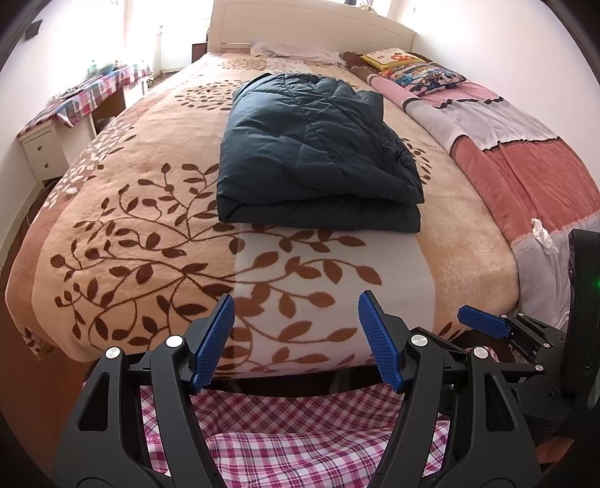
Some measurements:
Tell me which of the spot at 212,321 and the spot at 254,223 is more distant from the lens. Format: JSON Answer: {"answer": "spot at 254,223"}
Straight-line distance, the spot at 121,213 to the spot at 119,186 in cm? Format: JSON Answer: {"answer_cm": 7.6}
Let me know the depth of the spot at 480,139. [cm] Format: JSON Answer: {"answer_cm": 56.0}
Estimate the true distance between the spot at 255,152 and the spot at 254,223. [cm] Format: JSON Answer: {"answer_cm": 9.0}
